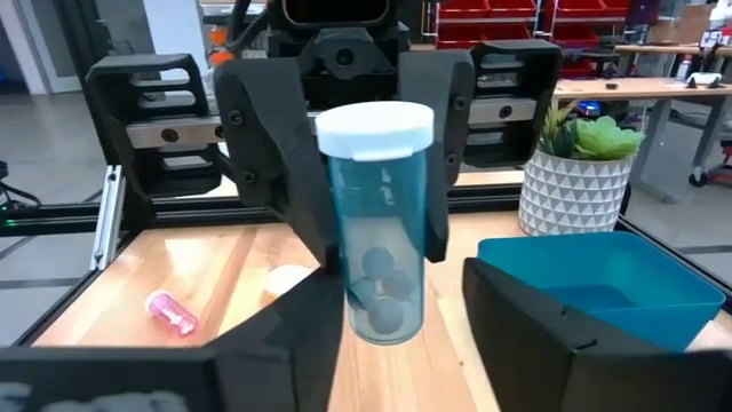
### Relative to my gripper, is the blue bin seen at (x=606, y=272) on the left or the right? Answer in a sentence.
I'm going with right.

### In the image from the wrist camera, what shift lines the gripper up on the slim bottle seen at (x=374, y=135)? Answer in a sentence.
Adjust 0.009 meters left and 0.043 meters up.

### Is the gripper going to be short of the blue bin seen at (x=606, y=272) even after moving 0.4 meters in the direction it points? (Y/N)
N

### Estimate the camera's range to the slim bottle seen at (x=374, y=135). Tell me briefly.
0.076 meters or so.

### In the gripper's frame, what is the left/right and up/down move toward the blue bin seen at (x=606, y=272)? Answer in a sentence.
You'd move 0.266 meters right and 0.165 meters down.

